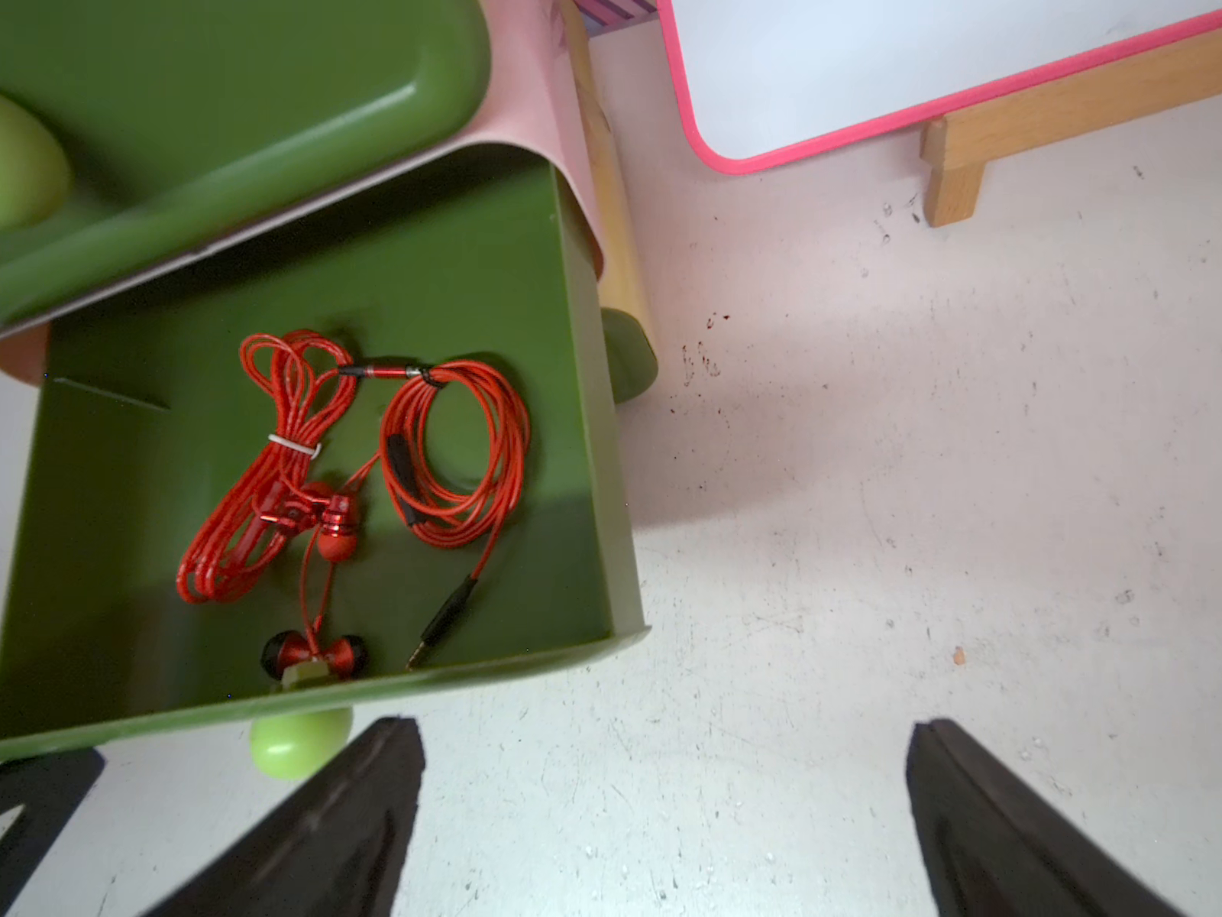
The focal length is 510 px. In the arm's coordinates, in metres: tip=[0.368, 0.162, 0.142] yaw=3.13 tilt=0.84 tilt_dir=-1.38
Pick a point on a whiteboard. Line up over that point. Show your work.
Whiteboard: pixel (797, 78)
Going straight down, the gripper lands at: (744, 701)
Error right in the picture ~ 0.039 m
Error up in the picture ~ 0.220 m
Picture right, in the arm's axes = (cos(yaw), sin(yaw)) = (cos(3.13), sin(3.13)) = (-1.000, 0.012)
Picture up, in the arm's axes = (-sin(yaw), cos(yaw)) = (-0.012, -1.000)
Move = error right * picture right + error up * picture up = 0.039 * (-1.000, 0.012) + 0.220 * (-0.012, -1.000) = (-0.042, -0.220) m
Target = tip + move = (0.368, 0.162) + (-0.042, -0.220) = (0.326, -0.058) m
Length of the move = sqrt((-0.042)**2 + (-0.220)**2) = 0.224 m
Lined up to begin with (within 0.02 m)? 0.224 >= 0.02, so no
